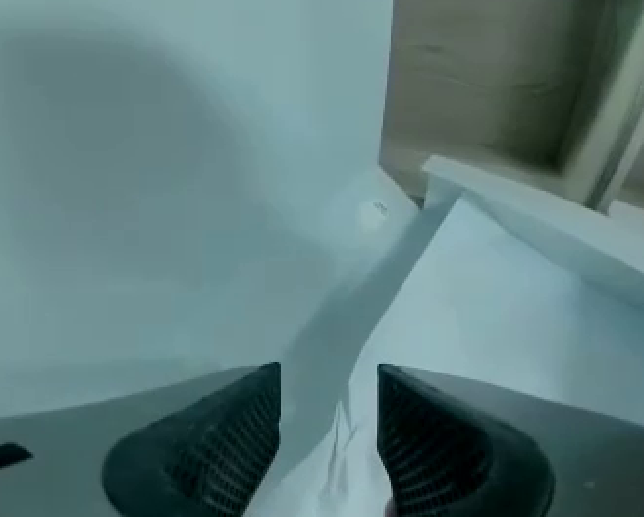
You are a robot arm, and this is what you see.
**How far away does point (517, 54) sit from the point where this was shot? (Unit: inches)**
8.8 in, roughly.

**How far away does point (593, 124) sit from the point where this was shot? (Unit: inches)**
8.2 in, roughly.

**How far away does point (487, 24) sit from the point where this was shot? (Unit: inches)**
8.5 in, roughly.

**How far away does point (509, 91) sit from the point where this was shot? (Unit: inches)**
10.0 in, roughly.

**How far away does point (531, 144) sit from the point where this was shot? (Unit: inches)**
11.1 in, roughly.

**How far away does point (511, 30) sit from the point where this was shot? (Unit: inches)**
8.3 in, roughly.

